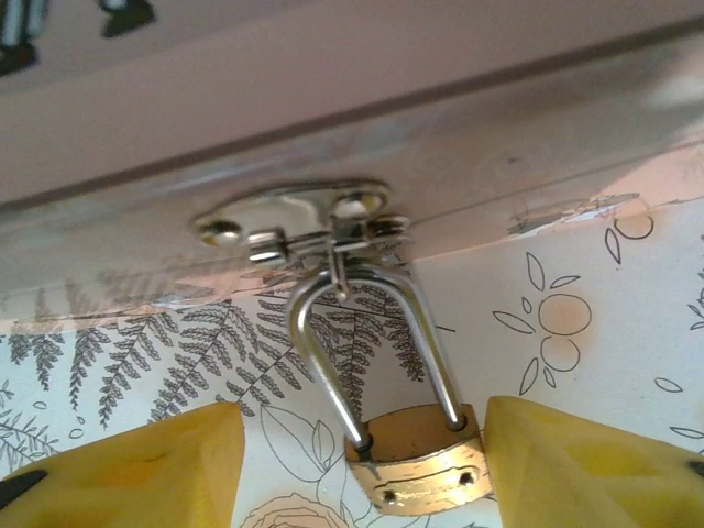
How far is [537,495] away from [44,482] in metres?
0.076

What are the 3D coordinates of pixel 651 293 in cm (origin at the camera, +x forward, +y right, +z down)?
(10.6, 7.4, 0.7)

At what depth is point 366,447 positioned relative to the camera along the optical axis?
3.73 inches

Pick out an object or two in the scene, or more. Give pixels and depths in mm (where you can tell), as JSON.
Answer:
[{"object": "padlock", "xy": [422, 468], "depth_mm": 91}, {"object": "thin silvery shackle", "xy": [374, 330], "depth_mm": 120}, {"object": "metal latch", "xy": [297, 215]}]

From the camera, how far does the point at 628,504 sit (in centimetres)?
5.8

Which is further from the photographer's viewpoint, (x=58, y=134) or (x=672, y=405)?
(x=672, y=405)

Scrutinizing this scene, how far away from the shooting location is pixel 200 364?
12.9 centimetres

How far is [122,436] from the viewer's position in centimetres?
7.6

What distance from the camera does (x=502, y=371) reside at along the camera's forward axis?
111 mm

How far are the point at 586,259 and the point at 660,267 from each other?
0.017 m

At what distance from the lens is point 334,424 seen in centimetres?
11.8

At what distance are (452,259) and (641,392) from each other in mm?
56

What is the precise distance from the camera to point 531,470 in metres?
0.070

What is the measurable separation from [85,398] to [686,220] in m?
0.181

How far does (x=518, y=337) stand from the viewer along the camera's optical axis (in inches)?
4.40

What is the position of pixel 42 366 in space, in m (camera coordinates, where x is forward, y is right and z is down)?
(0.141, -0.104, 0.034)

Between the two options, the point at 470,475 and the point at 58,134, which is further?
the point at 470,475

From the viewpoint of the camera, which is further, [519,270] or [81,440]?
[81,440]
